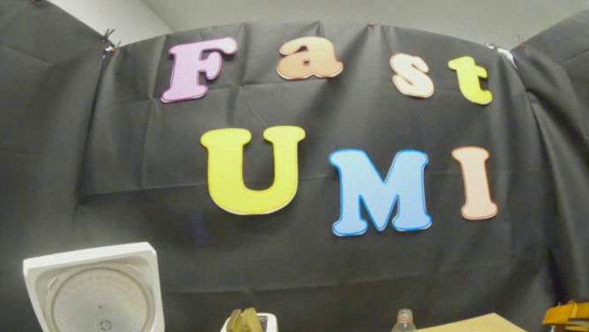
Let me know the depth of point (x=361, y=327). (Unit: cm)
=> 85.2cm.
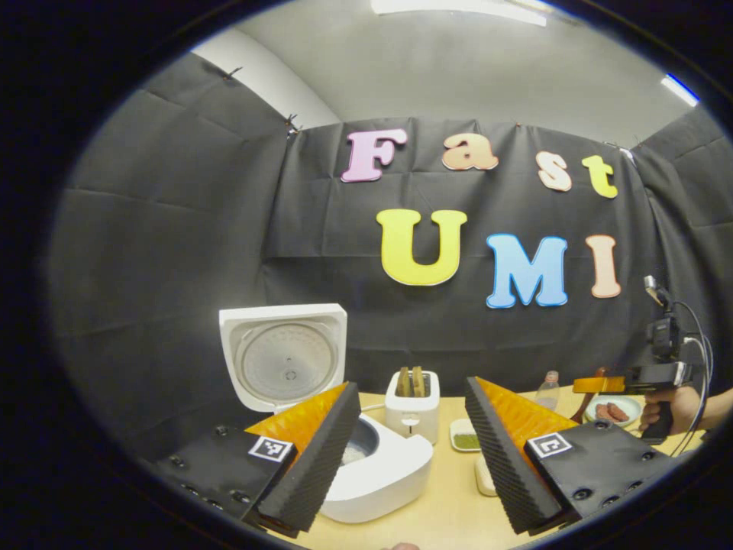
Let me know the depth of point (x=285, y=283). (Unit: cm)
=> 102.2cm.
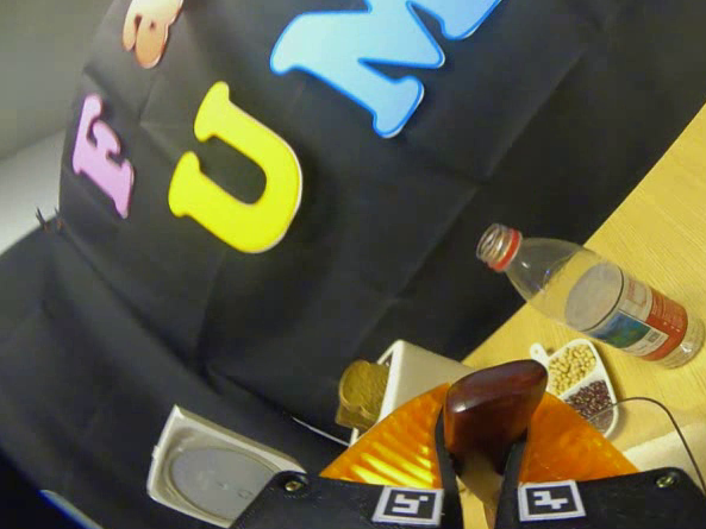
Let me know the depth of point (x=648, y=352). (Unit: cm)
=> 23.2cm.
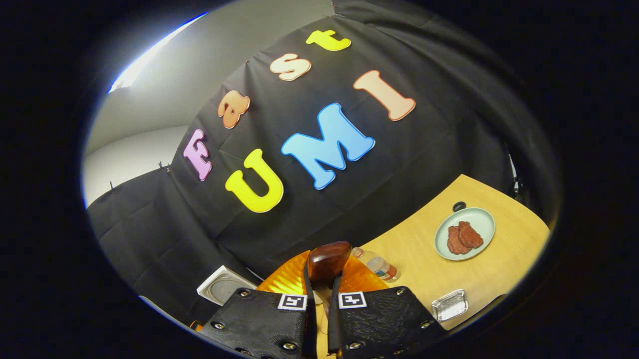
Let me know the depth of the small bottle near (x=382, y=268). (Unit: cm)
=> 36.0cm.
